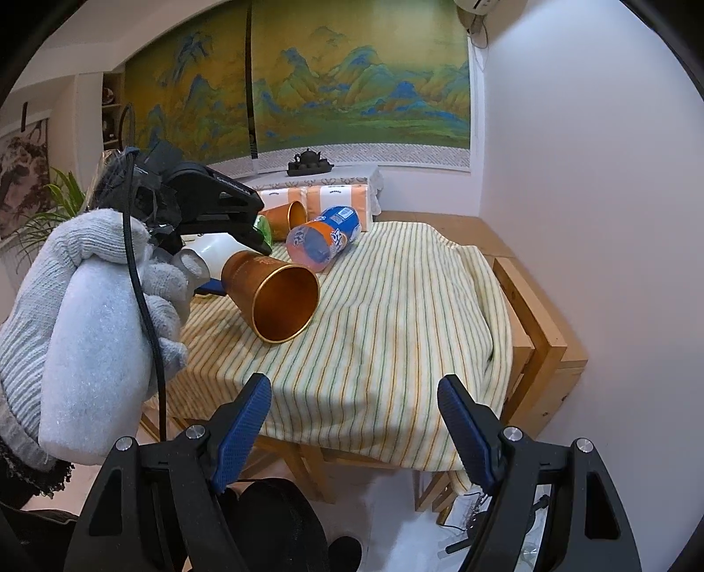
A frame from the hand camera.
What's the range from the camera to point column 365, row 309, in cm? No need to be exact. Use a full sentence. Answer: Point column 365, row 309 appears at a camera distance of 27 cm.
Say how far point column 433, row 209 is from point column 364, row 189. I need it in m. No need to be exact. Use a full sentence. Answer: Measured in 3D, the distance from point column 433, row 209 to point column 364, row 189 is 1.47 m.
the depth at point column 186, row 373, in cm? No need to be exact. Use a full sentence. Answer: Measured from the camera, point column 186, row 373 is 21 cm away.
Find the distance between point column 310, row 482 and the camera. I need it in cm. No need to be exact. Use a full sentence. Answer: The distance from the camera to point column 310, row 482 is 61 cm.
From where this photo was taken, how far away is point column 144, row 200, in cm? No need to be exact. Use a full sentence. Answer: The range from the camera to point column 144, row 200 is 11 cm.
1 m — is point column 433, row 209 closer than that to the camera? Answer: Nope.
